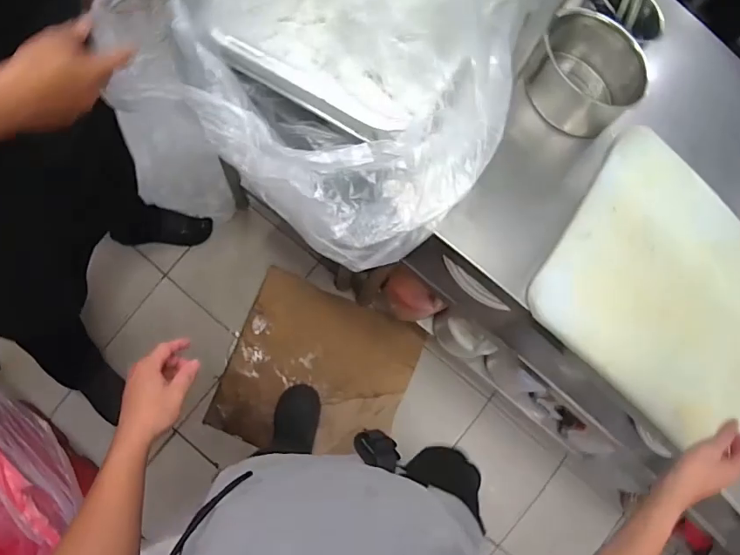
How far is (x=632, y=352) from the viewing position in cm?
60.6

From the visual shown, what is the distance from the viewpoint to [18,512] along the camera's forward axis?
78.7cm

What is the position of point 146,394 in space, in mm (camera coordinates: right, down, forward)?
(-229, 120, 510)

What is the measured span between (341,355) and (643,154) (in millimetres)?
946

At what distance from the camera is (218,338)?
1397 mm

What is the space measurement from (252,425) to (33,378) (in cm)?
86.3

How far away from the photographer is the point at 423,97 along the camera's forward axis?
631 mm

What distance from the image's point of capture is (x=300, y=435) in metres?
1.321

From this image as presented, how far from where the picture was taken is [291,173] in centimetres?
59.0

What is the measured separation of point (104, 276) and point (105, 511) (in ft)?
3.760

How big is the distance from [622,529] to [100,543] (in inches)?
19.66

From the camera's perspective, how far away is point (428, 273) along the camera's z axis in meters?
0.961

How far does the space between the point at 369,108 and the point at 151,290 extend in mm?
1005

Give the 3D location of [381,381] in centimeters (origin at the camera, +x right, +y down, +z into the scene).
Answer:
(3.3, 27.1, 139.7)

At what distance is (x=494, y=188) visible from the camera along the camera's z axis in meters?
0.666

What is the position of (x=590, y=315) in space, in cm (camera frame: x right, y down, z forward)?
(26.8, 4.4, 61.2)

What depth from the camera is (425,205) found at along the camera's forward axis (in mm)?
599
